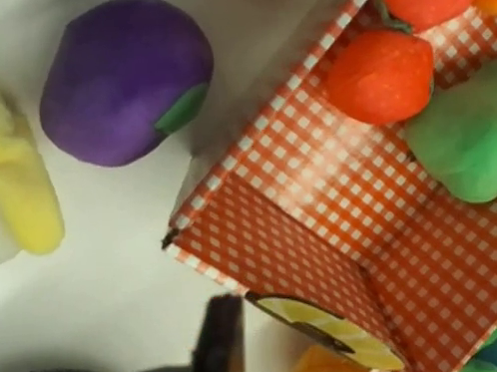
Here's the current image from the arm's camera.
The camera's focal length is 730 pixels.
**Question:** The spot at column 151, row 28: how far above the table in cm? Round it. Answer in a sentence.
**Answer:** Relative to the table, the height of the spot at column 151, row 28 is 5 centimeters.

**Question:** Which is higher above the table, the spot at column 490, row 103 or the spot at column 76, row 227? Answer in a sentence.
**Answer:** Of the spot at column 490, row 103 and the spot at column 76, row 227, the spot at column 490, row 103 is higher.

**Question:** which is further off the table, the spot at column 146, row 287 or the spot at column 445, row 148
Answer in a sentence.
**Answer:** Of the spot at column 146, row 287 and the spot at column 445, row 148, the spot at column 445, row 148 is higher.

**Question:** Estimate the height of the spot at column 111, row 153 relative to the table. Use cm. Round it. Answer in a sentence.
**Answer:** Relative to the table, the height of the spot at column 111, row 153 is 5 centimeters.

